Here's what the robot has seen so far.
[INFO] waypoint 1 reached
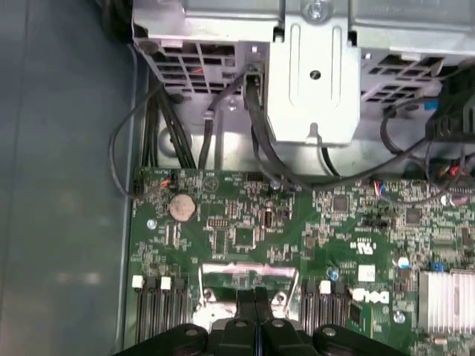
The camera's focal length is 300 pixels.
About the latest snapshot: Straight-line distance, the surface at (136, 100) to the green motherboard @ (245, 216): 4.9 inches.
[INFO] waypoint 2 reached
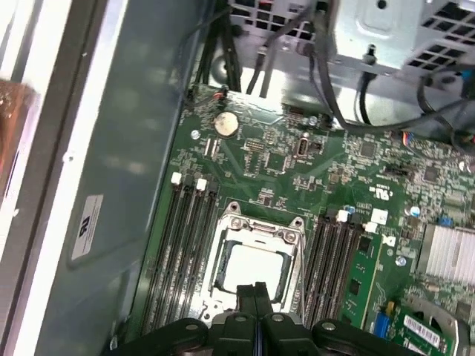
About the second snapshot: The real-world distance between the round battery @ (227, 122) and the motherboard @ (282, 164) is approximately 2.3 inches.
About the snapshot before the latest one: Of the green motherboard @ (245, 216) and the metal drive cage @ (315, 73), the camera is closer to the metal drive cage.
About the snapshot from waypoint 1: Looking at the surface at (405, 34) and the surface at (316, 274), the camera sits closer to the surface at (405, 34).
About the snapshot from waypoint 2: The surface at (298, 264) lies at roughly 9.6 inches from the camera.
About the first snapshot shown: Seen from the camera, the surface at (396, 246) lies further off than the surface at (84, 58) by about 3.0 inches.
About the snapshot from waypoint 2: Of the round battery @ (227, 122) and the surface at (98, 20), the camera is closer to the surface at (98, 20).
